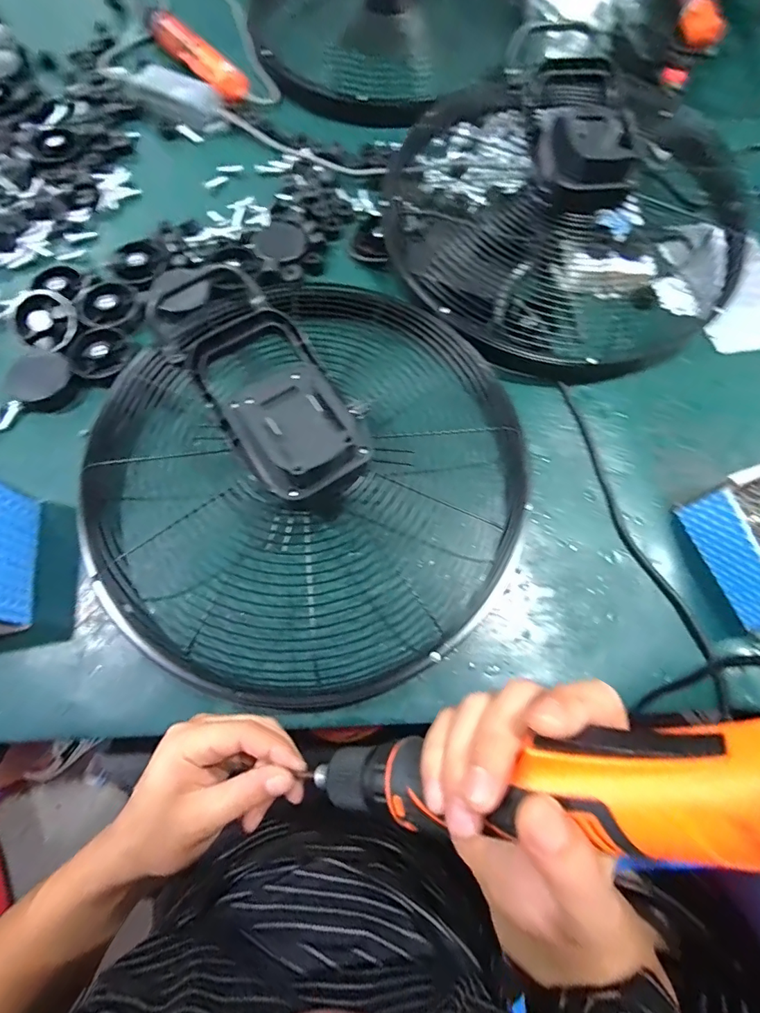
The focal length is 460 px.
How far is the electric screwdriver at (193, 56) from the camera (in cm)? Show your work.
Opposite edges: (149, 16), (247, 97)
Actual size parallel to the image plane ~ 19.1 cm
Apparent size = sqrt((247 - 149)**2 + (97 - 16)**2) = 127 px
Distance = focal length * actual size / apparent size = 460 * 19.1 / 127 = 69.2 cm
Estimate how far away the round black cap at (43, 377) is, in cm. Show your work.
Opposite edges: (4, 385), (81, 385)
Actual size parallel to the image plane ~ 8.5 cm
Apparent size = 81 - 4 = 77 px
Distance = focal length * actual size / apparent size = 460 * 8.5 / 77 = 50.8 cm
